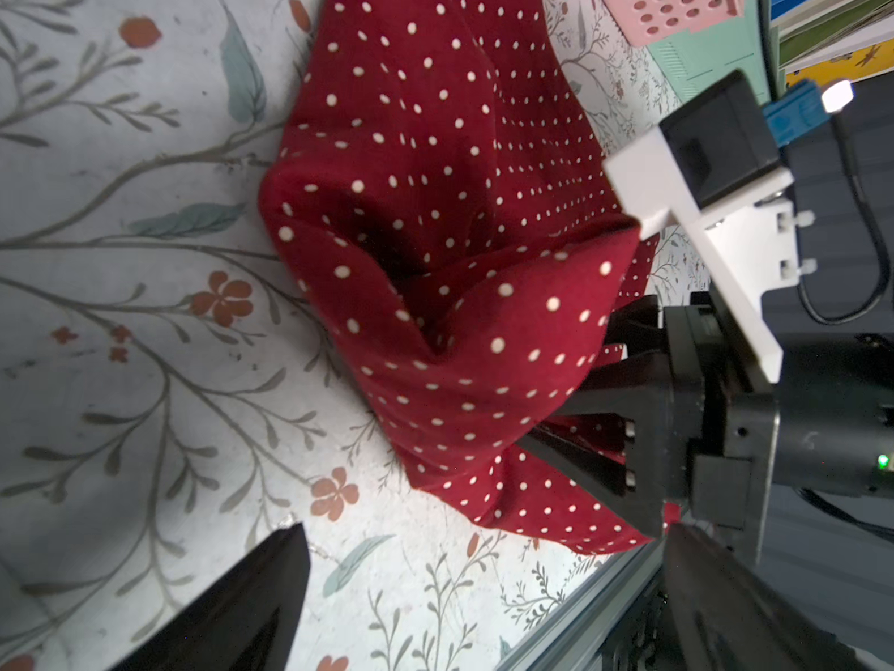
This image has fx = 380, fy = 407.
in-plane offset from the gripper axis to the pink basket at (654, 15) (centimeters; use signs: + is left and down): (-13.6, -15.9)
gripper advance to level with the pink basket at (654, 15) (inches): 12.2
